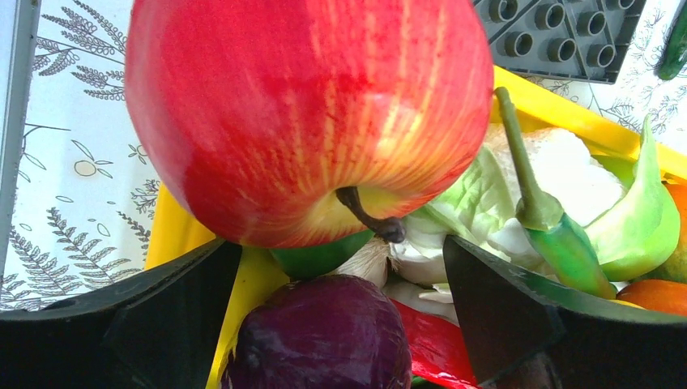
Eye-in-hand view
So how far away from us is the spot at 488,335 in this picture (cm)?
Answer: Relative to the camera, the spot at 488,335 sits at a depth of 10.3 cm.
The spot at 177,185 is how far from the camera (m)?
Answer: From the lens, the spot at 177,185 is about 0.072 m away.
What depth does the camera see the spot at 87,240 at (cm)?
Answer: The spot at 87,240 has a depth from the camera of 17.9 cm.
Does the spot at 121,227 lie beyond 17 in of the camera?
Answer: No.
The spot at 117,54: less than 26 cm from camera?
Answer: Yes.
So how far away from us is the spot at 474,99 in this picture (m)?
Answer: The distance between the lens and the spot at 474,99 is 0.067 m.
